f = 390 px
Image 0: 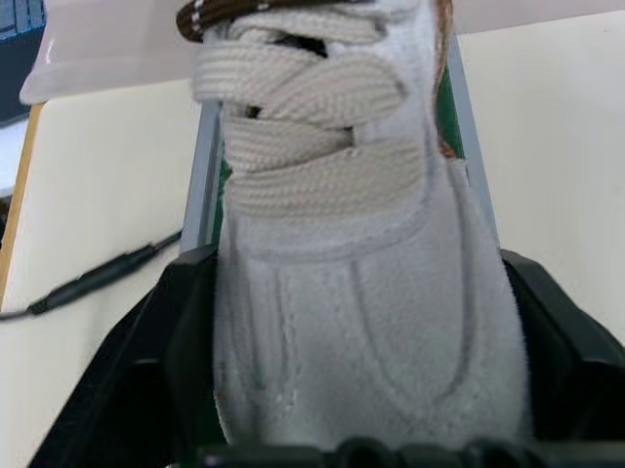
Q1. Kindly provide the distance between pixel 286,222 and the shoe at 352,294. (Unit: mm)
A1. Approx. 16 mm

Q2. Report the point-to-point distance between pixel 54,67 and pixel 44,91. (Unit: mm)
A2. Approx. 22 mm

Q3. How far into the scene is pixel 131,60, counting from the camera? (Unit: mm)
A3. Approx. 252 mm

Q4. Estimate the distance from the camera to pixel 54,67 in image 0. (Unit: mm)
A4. Approx. 258 mm

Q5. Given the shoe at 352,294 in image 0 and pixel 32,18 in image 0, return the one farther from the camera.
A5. Pixel 32,18 in image 0

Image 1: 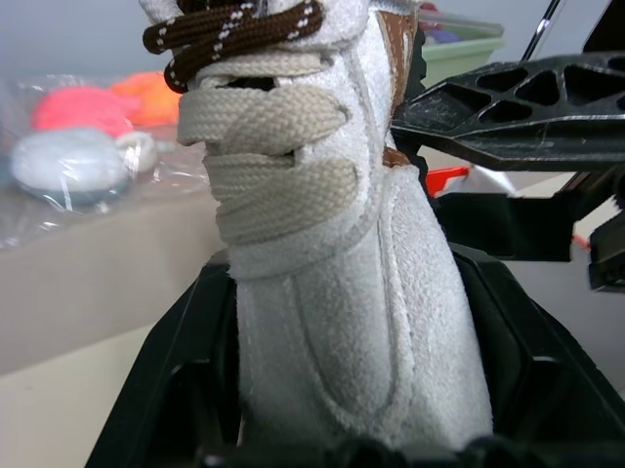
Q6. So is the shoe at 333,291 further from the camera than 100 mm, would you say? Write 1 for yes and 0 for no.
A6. 0

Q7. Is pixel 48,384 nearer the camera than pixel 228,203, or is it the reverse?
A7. Pixel 228,203

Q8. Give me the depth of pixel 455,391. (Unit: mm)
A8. Approx. 58 mm

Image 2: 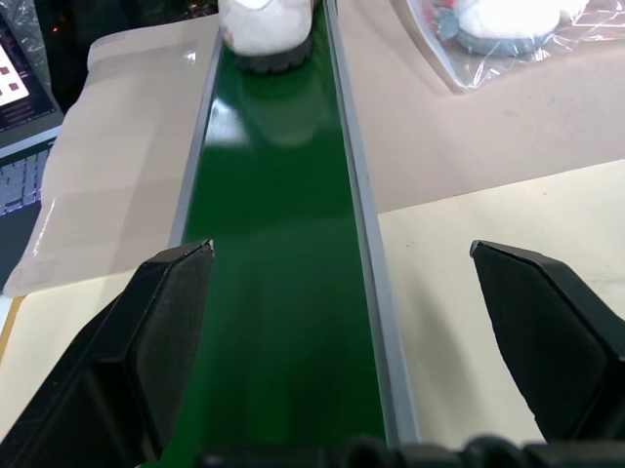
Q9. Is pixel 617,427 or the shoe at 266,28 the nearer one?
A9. Pixel 617,427

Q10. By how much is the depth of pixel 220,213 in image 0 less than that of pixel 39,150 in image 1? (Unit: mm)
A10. 193 mm

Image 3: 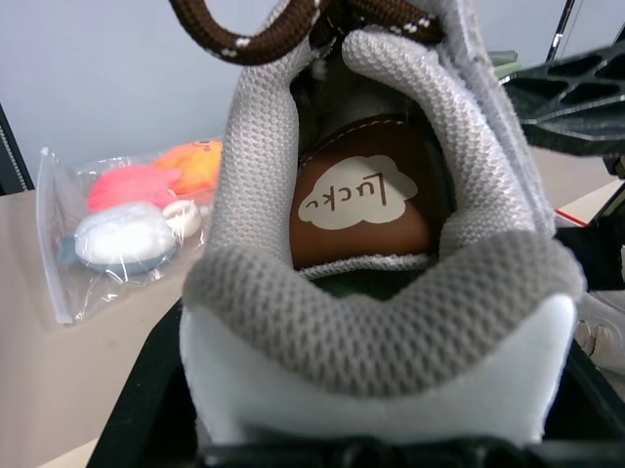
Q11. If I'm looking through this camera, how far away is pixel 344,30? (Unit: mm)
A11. Approx. 73 mm

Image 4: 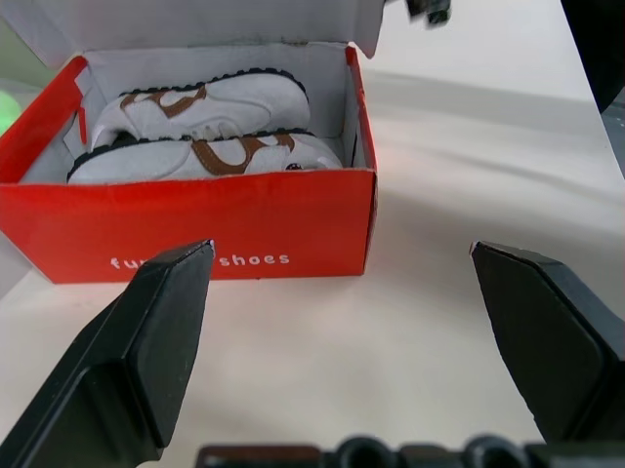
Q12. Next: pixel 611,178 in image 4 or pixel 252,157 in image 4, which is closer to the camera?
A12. Pixel 252,157 in image 4

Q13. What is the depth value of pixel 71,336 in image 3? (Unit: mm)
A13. Approx. 295 mm

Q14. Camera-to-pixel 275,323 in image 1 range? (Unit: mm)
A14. Approx. 59 mm

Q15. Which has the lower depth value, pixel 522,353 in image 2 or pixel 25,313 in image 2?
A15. Pixel 522,353 in image 2

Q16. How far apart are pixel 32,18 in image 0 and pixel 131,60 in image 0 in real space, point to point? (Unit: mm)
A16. Approx. 260 mm

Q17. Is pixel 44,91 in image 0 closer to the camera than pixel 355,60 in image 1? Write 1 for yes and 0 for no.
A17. 0

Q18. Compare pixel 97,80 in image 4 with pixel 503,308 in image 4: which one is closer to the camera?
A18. Pixel 503,308 in image 4

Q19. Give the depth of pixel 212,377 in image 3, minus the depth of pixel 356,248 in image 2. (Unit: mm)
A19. -88 mm

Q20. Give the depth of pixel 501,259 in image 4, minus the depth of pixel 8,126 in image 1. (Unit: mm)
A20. -259 mm

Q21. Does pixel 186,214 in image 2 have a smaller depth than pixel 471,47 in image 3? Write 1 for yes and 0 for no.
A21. 0

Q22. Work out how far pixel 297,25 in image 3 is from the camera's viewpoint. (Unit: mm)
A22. Approx. 63 mm

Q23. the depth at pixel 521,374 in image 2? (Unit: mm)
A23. Approx. 82 mm

